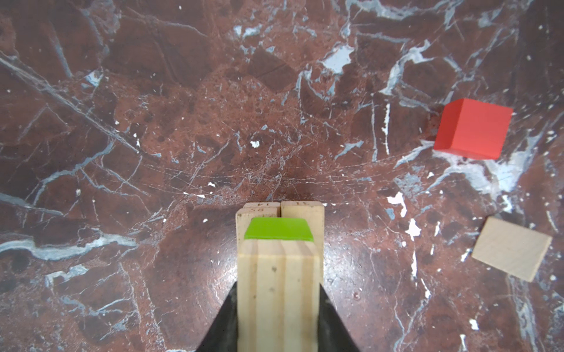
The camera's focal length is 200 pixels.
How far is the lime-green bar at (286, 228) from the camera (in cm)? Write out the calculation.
Physical span ≈ 2.8 cm
Edges: (248, 227), (310, 230)
Span in pixels = sqrt((310 - 248)^2 + (230 - 227)^2) = 62 px
Depth = focal length * physical span / span in pixels = 200 * 2.8 / 62 = 9.0 cm
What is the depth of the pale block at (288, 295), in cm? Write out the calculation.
Physical span ≈ 2.9 cm
Edges: (237, 295), (318, 295)
Span in pixels = 318 - 237 = 81 px
Depth = focal length * physical span / span in pixels = 200 * 2.9 / 81 = 7.2 cm
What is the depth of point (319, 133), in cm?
14.0
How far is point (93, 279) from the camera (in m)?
0.155
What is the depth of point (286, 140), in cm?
14.1
